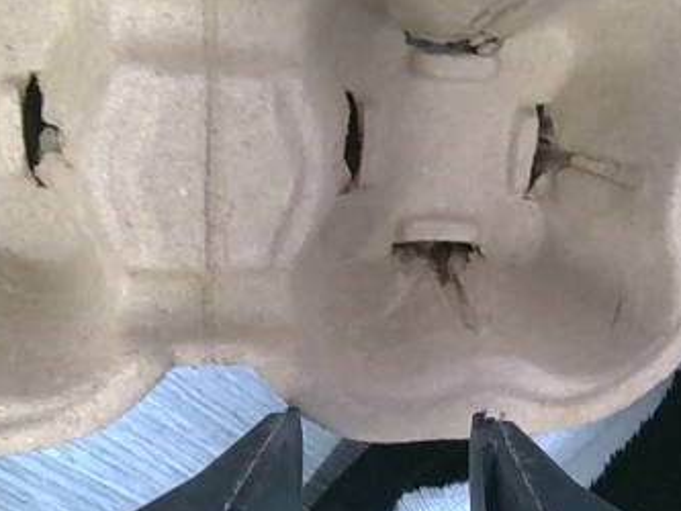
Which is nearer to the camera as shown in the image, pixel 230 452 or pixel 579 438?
pixel 230 452

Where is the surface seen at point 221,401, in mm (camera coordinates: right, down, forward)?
(-31, 39, 214)

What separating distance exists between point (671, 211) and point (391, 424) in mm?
71

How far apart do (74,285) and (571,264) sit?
0.109m

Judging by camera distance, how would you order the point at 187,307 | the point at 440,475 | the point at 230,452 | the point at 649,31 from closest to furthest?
the point at 230,452, the point at 187,307, the point at 649,31, the point at 440,475

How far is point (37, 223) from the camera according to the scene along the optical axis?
0.170 metres

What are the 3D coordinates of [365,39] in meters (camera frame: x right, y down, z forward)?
(0.006, -0.046, 0.176)

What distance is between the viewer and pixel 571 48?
182 millimetres

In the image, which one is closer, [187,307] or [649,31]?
[187,307]

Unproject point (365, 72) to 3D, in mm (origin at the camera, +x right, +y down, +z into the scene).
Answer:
(6, -39, 178)

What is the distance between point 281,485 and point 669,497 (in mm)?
92

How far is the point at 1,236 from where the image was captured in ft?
0.555

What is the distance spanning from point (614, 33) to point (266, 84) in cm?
8.3

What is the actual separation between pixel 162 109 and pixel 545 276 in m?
0.099

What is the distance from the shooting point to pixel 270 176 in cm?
13.7

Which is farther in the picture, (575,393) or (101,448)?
(101,448)

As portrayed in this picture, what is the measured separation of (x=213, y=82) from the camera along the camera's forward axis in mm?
133

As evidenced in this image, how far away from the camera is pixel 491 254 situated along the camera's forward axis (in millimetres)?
190

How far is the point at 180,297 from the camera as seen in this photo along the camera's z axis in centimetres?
14.2

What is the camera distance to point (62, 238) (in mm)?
171

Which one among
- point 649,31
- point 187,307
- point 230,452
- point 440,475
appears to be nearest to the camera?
point 230,452

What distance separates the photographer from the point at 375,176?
0.593 ft

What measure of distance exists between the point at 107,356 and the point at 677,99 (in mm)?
120
